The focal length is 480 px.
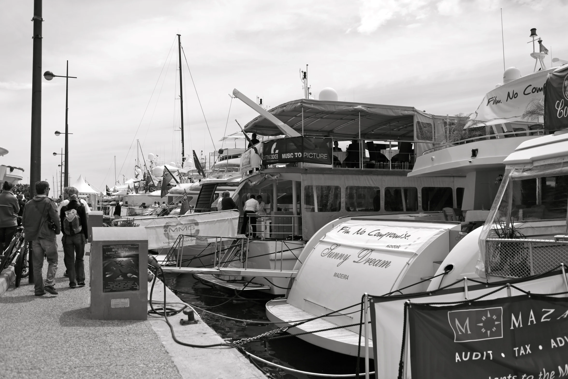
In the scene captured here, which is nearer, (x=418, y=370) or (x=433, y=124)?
(x=418, y=370)

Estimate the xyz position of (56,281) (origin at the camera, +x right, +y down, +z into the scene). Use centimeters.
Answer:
(-476, 193, 995)

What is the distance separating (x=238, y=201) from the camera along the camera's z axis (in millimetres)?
19047

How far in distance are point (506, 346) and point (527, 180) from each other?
12.1 ft

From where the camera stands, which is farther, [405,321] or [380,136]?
[380,136]

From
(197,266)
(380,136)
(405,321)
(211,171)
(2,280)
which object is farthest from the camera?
(211,171)

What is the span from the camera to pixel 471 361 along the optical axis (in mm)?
4137

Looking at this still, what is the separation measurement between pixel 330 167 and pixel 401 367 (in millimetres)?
11314

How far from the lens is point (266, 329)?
1048 centimetres

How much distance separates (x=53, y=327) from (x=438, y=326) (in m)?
4.92

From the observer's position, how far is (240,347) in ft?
20.4

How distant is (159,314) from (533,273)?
5408mm

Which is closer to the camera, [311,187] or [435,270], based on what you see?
[435,270]

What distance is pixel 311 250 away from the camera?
1159 centimetres

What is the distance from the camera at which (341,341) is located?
775 centimetres

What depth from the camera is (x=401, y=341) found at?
4395mm

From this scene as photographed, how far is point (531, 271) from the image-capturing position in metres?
6.22

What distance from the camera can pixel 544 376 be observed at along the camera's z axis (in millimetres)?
4438

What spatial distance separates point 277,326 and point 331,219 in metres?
5.45

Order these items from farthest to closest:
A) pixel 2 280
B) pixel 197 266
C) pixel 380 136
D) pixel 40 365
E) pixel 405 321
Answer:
pixel 380 136
pixel 197 266
pixel 2 280
pixel 40 365
pixel 405 321

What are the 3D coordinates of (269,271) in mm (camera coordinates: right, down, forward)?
(-355, 2055, 11914)

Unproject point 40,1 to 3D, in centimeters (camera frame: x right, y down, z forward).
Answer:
(-486, -375, 951)

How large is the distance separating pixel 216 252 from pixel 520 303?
9.49 meters
